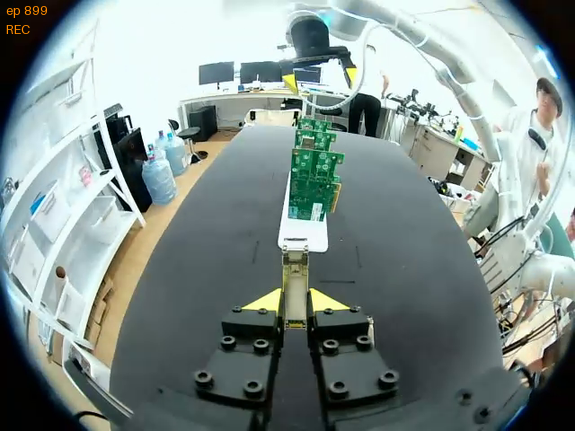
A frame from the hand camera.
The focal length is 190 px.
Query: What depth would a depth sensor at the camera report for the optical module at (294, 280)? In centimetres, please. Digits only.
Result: 10.1
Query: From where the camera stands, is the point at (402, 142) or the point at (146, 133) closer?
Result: point at (146, 133)
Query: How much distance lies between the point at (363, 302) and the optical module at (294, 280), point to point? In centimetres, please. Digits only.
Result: 18.6
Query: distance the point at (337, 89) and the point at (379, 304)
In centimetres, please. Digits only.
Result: 293.9
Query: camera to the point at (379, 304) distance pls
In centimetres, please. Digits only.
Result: 23.2
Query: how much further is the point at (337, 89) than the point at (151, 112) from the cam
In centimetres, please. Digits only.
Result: 85.0
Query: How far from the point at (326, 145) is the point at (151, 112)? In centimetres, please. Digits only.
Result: 231.7
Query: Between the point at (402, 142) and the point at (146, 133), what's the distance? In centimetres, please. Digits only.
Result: 319.6
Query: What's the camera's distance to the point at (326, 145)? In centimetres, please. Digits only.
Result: 28.3
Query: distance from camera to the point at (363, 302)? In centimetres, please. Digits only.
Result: 23.6
